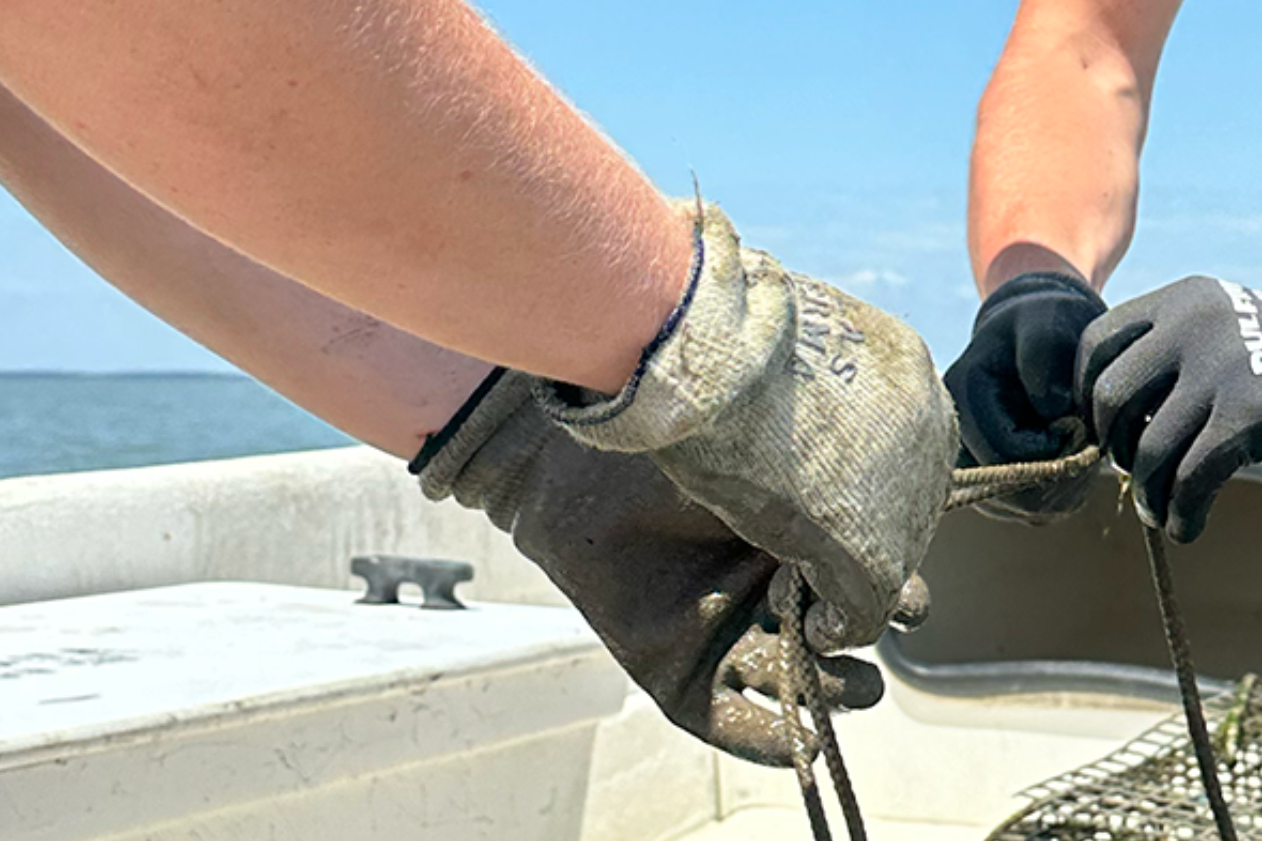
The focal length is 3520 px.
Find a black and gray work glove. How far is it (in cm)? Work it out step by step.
Pixel: (636, 566)
Edge pixels: (448, 416), (858, 711)
Apparent size = √((858 - 448)² + (711 - 416)²) = 505 px
Physical size ≈ 15.0 cm
Distance = focal length · physical size / apparent size = 3520 · 15.0 / 505 = 104.6 cm
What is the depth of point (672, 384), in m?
0.91
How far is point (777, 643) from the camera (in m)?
1.02
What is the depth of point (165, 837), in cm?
165.7
